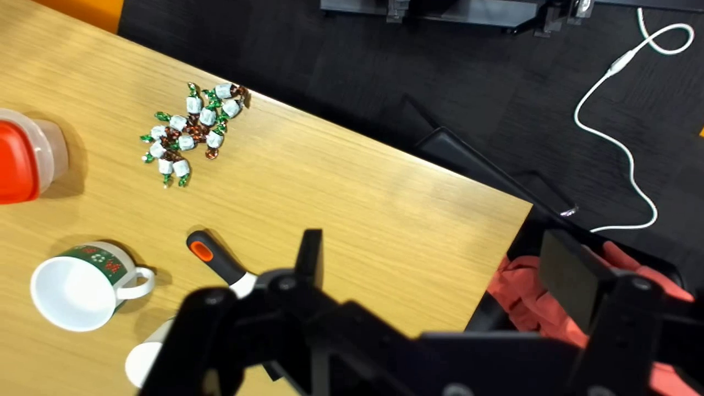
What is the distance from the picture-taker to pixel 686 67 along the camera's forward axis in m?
1.333

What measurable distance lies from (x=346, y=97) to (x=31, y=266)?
0.972 metres

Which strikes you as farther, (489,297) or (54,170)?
(489,297)

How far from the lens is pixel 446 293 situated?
0.667 metres

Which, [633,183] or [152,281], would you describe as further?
[633,183]

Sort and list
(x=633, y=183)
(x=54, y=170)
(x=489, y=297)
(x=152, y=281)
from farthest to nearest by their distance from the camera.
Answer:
1. (x=633, y=183)
2. (x=489, y=297)
3. (x=152, y=281)
4. (x=54, y=170)

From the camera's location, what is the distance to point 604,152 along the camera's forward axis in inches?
55.63

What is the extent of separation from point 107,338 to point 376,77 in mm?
1038

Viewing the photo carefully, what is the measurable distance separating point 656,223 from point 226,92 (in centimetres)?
159.2

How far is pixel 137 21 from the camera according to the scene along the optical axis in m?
1.321

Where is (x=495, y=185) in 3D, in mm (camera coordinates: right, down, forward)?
(311, -32, 893)

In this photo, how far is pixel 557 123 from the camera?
1.382 metres

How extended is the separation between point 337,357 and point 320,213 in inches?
21.32

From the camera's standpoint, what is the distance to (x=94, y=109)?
1.933 feet

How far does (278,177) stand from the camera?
617mm

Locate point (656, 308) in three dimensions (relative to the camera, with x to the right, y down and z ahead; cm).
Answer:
(7.6, 2.7, 10.1)

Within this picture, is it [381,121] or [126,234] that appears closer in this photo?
[126,234]

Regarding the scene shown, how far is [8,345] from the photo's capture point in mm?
718

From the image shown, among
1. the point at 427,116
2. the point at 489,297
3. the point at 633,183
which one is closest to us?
the point at 489,297

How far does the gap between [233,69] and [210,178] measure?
85.3 cm

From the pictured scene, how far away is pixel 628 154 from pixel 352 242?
1246 millimetres

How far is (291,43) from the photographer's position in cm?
131.8

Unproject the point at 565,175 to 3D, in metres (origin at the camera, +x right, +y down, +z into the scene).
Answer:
(0.749, -0.088, 1.433)
